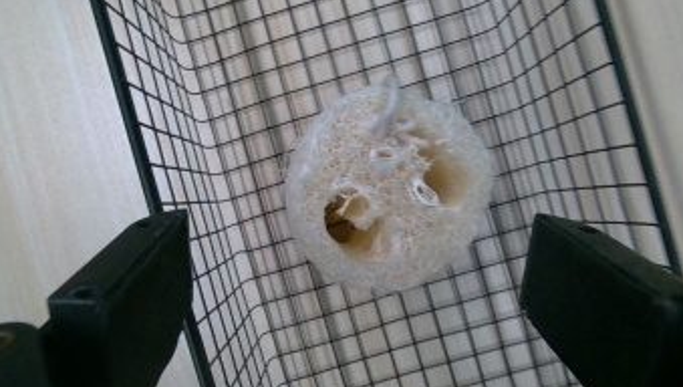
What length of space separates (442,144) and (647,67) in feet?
0.487

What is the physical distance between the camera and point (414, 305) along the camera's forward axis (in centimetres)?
21.1

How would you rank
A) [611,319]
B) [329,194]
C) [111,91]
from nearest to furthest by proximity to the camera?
[611,319] < [329,194] < [111,91]

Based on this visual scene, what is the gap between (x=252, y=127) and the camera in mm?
210

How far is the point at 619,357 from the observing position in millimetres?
72

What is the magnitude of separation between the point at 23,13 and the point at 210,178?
126mm

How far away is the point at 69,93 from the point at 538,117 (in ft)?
0.747

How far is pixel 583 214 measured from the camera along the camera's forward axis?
213mm

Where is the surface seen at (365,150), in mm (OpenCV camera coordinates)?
(7, -12, 125)

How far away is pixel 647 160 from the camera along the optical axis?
0.139 meters

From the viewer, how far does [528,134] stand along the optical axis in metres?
0.211

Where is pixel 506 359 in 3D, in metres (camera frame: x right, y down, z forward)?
(0.079, 0.080, 0.213)

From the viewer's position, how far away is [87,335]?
0.197ft

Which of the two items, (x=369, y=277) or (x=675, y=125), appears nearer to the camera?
(x=369, y=277)

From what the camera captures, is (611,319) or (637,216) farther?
(637,216)

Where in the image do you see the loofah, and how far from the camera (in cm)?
(387, 194), 13.0 cm

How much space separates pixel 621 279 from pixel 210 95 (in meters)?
0.186

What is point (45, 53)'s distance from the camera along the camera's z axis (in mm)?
209
